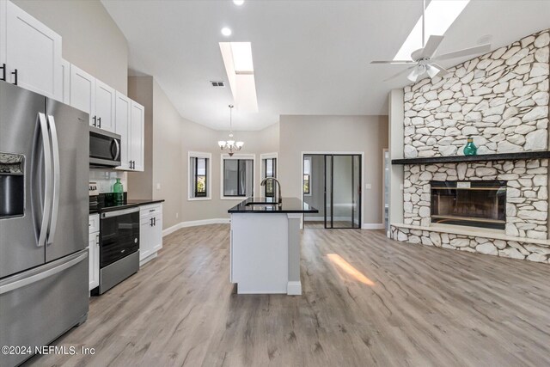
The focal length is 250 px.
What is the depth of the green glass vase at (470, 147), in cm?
447.3
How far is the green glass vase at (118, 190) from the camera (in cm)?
353.2
